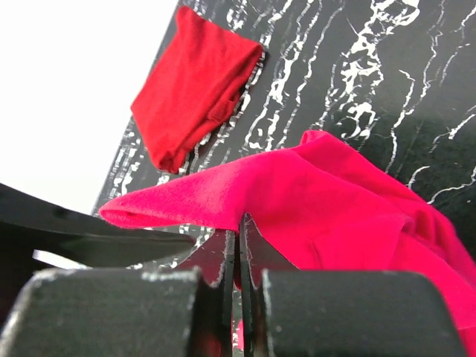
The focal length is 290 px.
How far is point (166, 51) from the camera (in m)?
0.598
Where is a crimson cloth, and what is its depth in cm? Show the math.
Location: (190, 93)
Edges: (153, 163), (222, 28)
Apparent size = √((222 - 153)² + (163 - 28)²) = 152 px
True size ≈ 26.4 cm
Distance from the camera = focal length × true size / apparent size = 290 × 26.4 / 152 = 50.4 cm
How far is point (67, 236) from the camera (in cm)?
16.2
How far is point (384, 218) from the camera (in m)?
0.212
